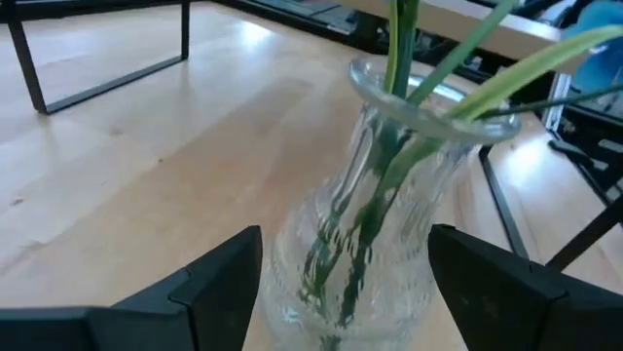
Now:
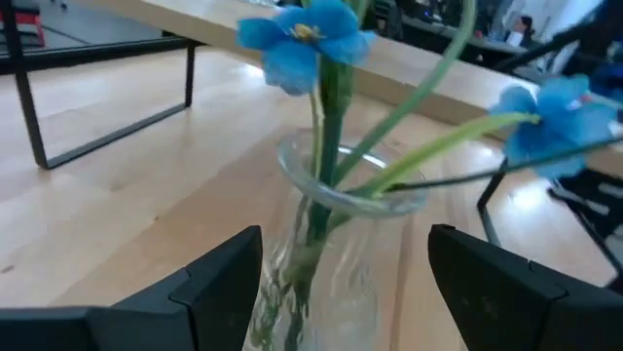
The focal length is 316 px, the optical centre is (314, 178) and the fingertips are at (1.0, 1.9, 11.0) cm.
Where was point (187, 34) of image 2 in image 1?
out of view
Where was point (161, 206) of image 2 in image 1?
[163, 149]
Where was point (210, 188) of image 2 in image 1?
[211, 135]
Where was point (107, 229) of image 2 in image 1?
[110, 170]
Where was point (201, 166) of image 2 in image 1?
[200, 114]
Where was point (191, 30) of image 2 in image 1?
out of view
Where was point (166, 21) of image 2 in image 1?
out of view
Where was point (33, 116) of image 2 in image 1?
[30, 64]
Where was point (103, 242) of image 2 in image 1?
[105, 182]
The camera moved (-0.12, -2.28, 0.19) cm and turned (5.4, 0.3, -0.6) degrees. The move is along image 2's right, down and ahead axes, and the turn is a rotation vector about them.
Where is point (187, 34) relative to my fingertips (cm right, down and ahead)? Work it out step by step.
Match in image 1: out of view, so can't triangulate
Estimated depth ≈ 17.9 cm
Right of the camera = (x − centre x) × depth ÷ focal length = (187 − 314) × 17.9 ÷ 316 = -7.2 cm
Down from the camera = (y − centre y) × depth ÷ focal length = (34 − 178) × 17.9 ÷ 316 = -8.2 cm
Offset = (right, down, depth) − fingertips = (-7.2, -8.2, 17.9) − (1.0, 1.9, 11.0) = (-8.2, -10.1, 6.9) cm
If I closed now, would that point be between the fingertips? no
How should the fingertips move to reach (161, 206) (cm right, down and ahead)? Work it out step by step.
Match in image 1: (163, 149)
Lens distortion: small
Corrected for the turn = (163, 149) rotated by (-5.4, -0.3, 0.6) degrees = (162, 177)
Disparity in y = 177 − 206 = -29 px
Pixels from centre = 177 − 178 = -1 px
Depth = (focal length × move down − pixels from centre × move ahead) ÷ disparity = (316 × (-2.28) − (-1) × 0.19) ÷ (-29) = (-720.48 − (-0.19)) ÷ (-29) = -720.29 ÷ (-29) = 24.8 cm
Right of the camera = (x − centre x) × depth ÷ focal length = (161 − 314) × 24.8 ÷ 316 = -12.0 cm
Down from the camera = (y − centre y) × depth ÷ focal length = (206 − 178) × 24.8 ÷ 316 = 2.2 cm
Offset = (right, down, depth) − fingertips = (-12.0, 2.2, 24.8) − (1.0, 1.9, 11.0) = (-13.0, 0.3, 13.8) cm
If I closed now, would that point be between the fingertips? no
